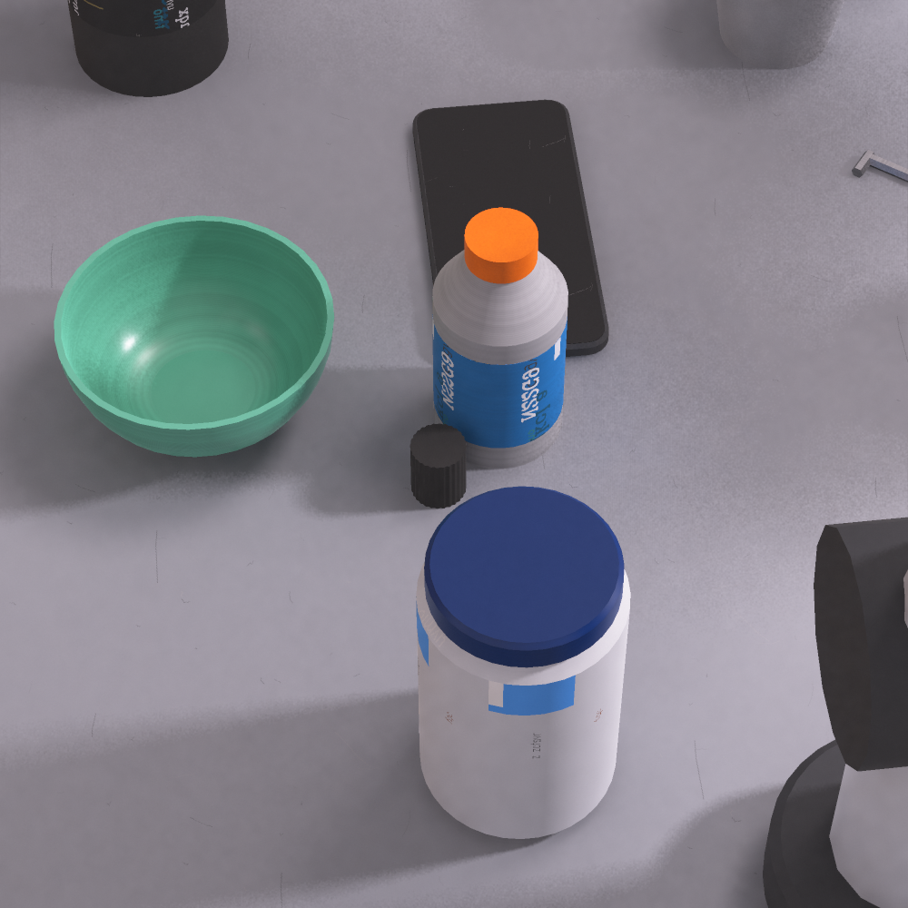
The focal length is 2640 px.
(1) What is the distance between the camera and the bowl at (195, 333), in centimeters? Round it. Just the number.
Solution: 119
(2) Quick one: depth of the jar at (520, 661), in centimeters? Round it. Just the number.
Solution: 94
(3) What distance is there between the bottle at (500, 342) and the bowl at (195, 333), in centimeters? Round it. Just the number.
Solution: 17
